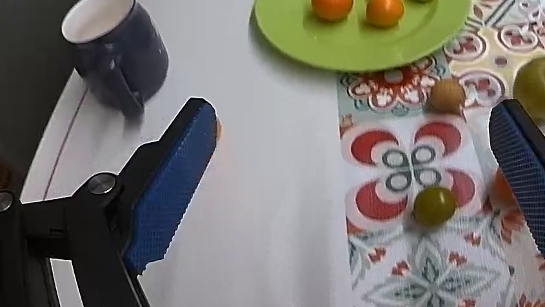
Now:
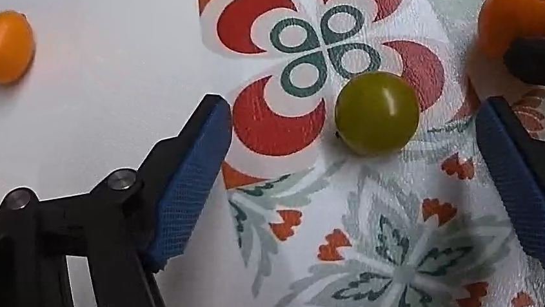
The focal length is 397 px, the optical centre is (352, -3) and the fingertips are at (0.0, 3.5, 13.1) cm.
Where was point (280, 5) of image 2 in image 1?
[389, 140]
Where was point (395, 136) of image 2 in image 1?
[442, 218]
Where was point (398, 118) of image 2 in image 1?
[445, 207]
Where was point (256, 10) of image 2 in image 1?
[374, 141]
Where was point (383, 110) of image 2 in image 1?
[438, 203]
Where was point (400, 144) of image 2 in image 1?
[444, 222]
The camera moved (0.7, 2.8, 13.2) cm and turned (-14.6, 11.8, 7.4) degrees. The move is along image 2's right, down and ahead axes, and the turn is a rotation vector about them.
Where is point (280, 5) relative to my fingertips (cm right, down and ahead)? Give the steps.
In image 1: (389, 140)
Lens distortion: too large to triangulate
Estimated depth ≈ 17.2 cm
Right of the camera = (x − centre x) × depth / focal length = (280 − 352) × 17.2 / 397 = -3.1 cm
Down from the camera = (y − centre y) × depth / focal length = (5 − (-3)) × 17.2 / 397 = 0.3 cm
From the fingertips = (right, down, depth) − fingertips = (-3.1, 0.3, 17.2) − (0.0, 3.5, 13.1) = (-3.1, -3.2, 4.1) cm
If I closed now, would that point be between the fingertips? no
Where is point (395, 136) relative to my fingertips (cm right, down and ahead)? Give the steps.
In image 1: (442, 218)
Lens distortion: too large to triangulate
Estimated depth ≈ 11.7 cm
Right of the camera ≈ 1.3 cm
Down from the camera ≈ 4.3 cm
From the fingertips = (right, down, depth) − fingertips = (1.3, 4.3, 11.7) − (0.0, 3.5, 13.1) = (1.3, 0.8, -1.4) cm
If I closed now, would that point be between the fingertips? yes
